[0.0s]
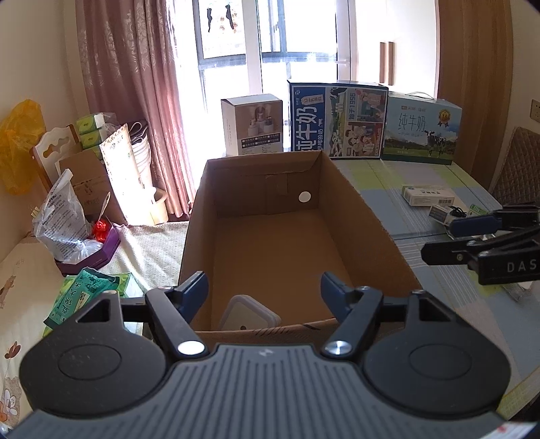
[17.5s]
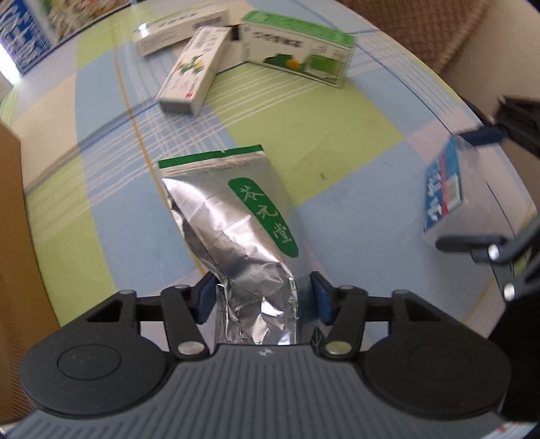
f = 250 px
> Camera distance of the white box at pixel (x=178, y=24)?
22.6 cm.
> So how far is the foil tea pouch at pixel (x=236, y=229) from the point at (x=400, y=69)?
30.6 cm.
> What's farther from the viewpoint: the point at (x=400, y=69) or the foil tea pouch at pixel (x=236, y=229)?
The point at (x=400, y=69).
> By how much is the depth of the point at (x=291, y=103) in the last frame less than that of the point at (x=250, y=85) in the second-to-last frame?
133.9 cm.
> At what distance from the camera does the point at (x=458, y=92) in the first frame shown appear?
64.6 cm.
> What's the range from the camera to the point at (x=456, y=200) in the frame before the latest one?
50.8 cm.
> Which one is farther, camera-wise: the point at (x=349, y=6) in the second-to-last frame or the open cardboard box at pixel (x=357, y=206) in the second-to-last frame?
The point at (x=349, y=6) in the second-to-last frame.
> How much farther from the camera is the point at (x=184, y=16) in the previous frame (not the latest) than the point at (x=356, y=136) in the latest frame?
149.6 cm.
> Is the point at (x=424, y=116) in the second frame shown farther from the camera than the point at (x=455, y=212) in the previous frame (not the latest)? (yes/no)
No.
